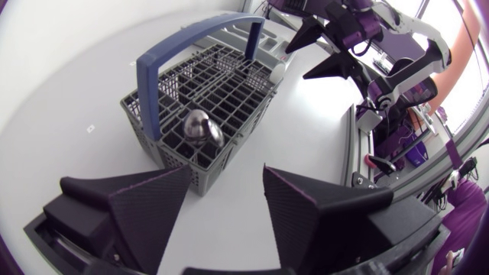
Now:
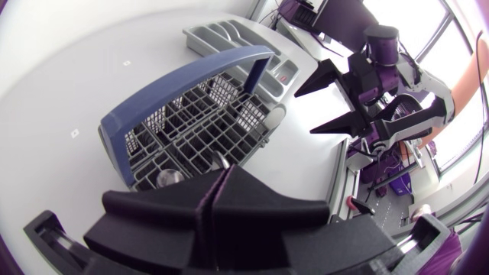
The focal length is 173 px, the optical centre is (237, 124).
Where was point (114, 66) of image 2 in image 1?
[122, 67]
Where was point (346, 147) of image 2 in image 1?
[354, 111]
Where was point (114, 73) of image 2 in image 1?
[123, 73]
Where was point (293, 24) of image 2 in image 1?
[285, 12]
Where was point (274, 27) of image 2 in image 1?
[267, 18]
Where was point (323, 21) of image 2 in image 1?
[313, 3]
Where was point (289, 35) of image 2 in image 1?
[282, 22]
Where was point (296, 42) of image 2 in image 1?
[291, 27]
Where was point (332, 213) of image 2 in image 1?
[353, 171]
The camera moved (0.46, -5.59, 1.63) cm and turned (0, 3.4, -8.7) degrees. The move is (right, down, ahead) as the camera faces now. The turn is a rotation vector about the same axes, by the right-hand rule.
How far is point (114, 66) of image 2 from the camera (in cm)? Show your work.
Same point in image 1: (122, 67)
Lens distortion: too large to triangulate
Estimated depth ≈ 35.3 cm
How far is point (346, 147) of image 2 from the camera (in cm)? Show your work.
Same point in image 1: (354, 111)
Lens distortion: too large to triangulate
Estimated depth ≈ 44.4 cm
